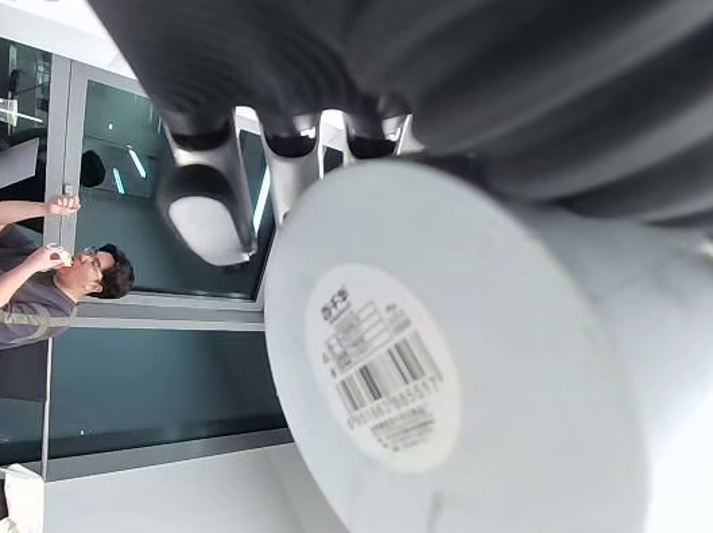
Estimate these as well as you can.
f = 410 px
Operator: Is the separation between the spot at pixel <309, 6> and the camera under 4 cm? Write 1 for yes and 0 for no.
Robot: 0
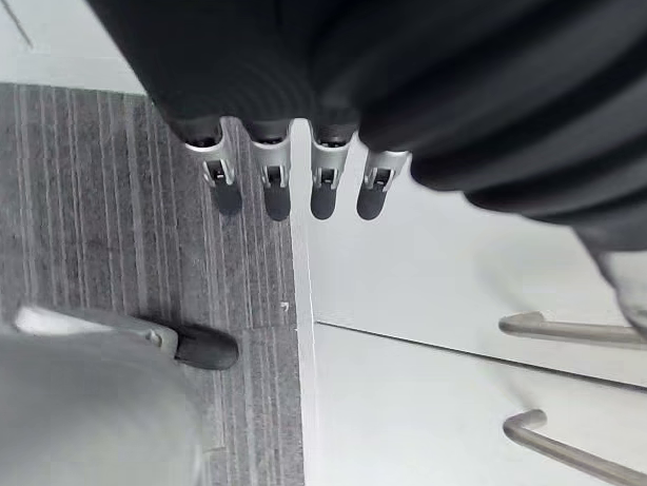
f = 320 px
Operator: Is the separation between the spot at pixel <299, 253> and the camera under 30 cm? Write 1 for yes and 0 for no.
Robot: 0
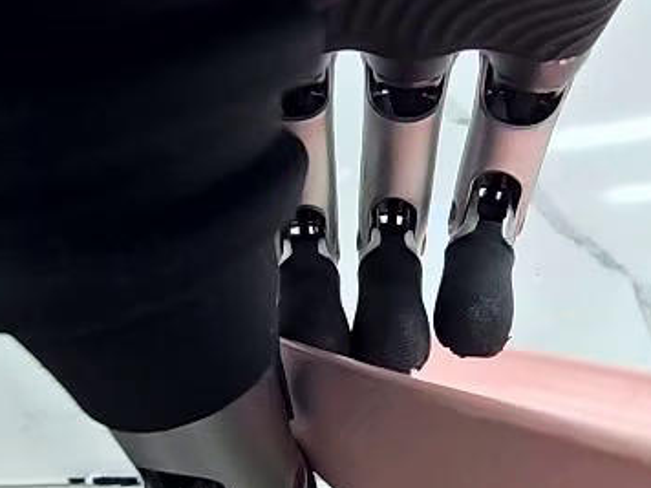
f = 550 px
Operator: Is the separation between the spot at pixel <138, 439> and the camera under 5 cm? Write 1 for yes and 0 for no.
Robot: 0
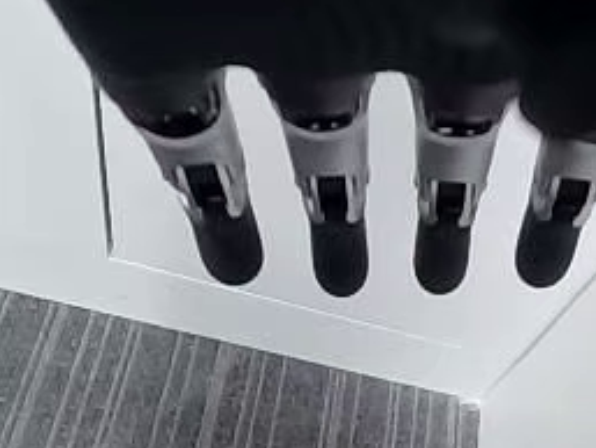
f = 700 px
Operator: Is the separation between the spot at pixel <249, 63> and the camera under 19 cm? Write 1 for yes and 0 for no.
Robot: 1
